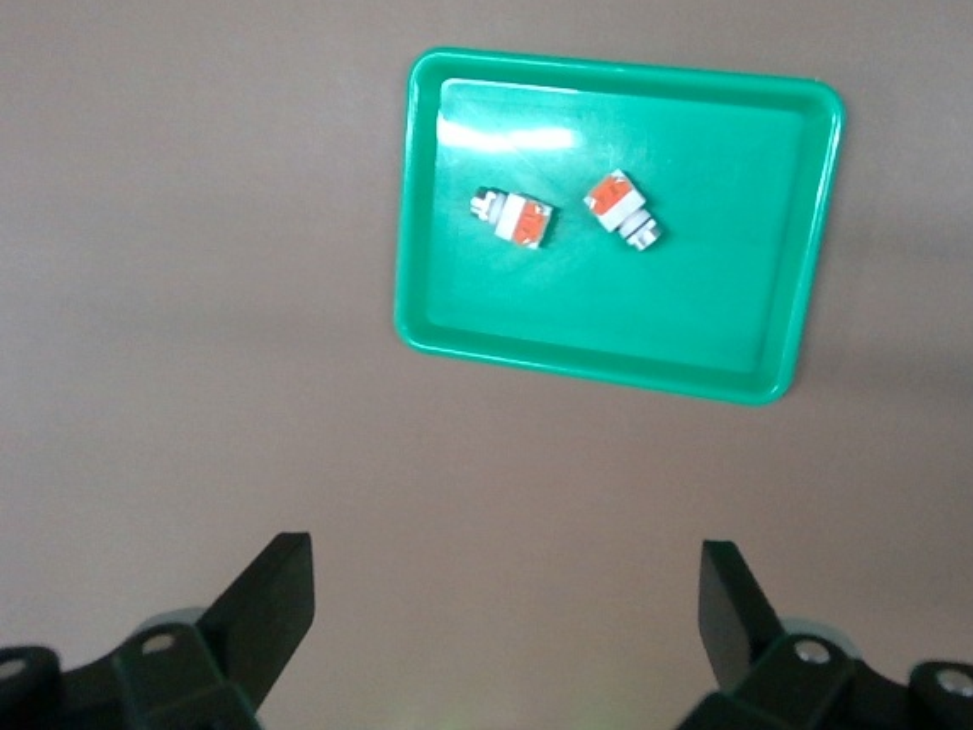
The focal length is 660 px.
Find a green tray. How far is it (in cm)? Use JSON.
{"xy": [731, 153], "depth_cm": 52.1}
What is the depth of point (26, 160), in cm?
63.1
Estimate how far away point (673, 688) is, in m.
0.64
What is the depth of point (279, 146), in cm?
58.4
